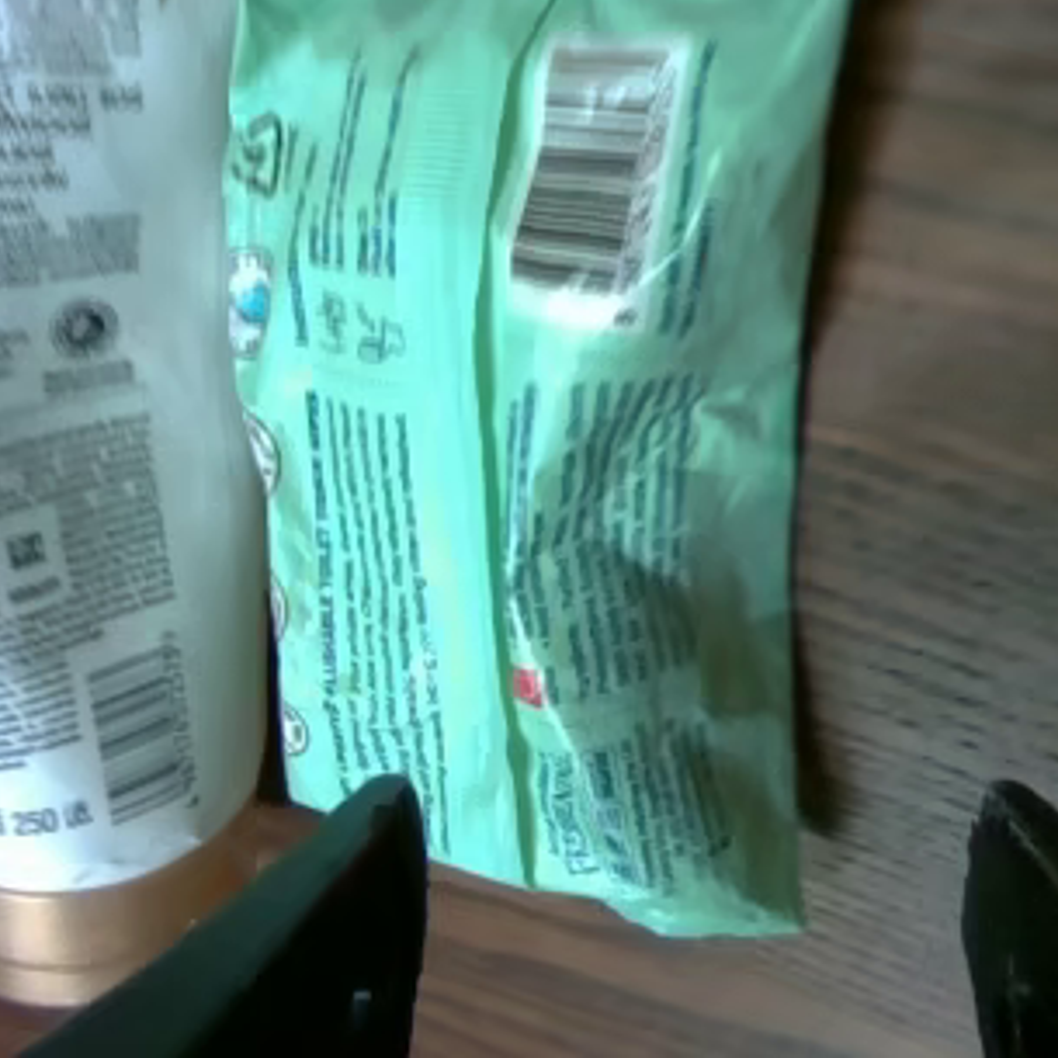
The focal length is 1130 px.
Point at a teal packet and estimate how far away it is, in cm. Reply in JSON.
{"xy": [535, 98], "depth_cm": 11.1}
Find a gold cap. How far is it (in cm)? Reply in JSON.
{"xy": [50, 948], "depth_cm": 16.8}
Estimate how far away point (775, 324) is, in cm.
12.1
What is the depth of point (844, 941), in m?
0.164
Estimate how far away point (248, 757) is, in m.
0.181
